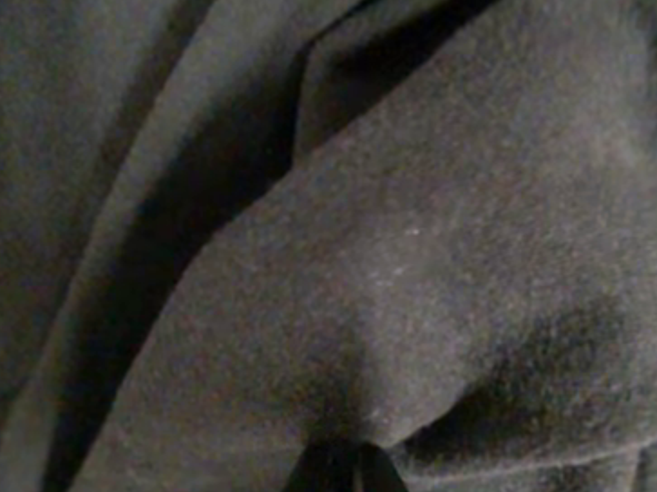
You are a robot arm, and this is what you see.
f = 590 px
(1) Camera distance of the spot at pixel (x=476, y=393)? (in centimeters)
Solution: 10.6
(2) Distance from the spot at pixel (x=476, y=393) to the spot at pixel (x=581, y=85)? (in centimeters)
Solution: 5.8
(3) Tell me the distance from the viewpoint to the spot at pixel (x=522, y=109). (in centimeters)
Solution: 10.1
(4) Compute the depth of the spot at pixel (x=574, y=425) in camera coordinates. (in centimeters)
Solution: 10.2
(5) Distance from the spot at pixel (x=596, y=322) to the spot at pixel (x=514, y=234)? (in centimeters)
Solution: 2.2
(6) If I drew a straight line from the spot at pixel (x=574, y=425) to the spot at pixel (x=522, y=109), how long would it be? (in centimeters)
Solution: 5.7
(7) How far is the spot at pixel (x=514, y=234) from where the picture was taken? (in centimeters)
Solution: 10.3
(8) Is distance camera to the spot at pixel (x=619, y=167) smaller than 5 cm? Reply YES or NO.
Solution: NO
